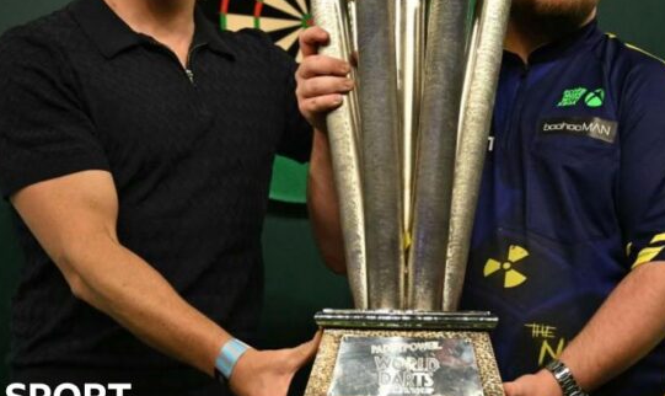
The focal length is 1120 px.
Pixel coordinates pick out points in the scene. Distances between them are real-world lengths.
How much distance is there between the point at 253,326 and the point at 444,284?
1.56 ft

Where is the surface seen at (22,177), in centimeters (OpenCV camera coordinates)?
(-46, -3, 168)

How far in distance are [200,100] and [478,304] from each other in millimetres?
542

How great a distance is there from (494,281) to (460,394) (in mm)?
352

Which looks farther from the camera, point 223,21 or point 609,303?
point 223,21

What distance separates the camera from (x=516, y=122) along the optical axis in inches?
67.3

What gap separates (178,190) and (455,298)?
49 centimetres

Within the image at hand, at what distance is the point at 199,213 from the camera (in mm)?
1746

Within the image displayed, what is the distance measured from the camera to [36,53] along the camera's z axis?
1740 mm

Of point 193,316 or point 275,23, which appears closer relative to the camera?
point 193,316

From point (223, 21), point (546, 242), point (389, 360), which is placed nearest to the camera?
point (389, 360)

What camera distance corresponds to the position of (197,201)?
1744mm

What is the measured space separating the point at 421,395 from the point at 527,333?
0.35 meters

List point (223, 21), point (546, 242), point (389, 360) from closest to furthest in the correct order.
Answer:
point (389, 360) < point (546, 242) < point (223, 21)

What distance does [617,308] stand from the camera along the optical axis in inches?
59.8

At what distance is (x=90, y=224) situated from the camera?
5.36 ft

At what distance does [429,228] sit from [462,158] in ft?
0.37

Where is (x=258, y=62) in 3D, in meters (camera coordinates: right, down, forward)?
(-0.13, -0.23, 1.91)

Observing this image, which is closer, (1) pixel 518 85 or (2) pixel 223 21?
(1) pixel 518 85

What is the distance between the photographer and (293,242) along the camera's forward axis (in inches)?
98.6

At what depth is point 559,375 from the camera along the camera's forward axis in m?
1.48

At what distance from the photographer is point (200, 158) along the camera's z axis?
1.75 metres

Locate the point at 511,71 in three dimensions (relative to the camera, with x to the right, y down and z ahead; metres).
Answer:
(0.29, -0.20, 1.78)
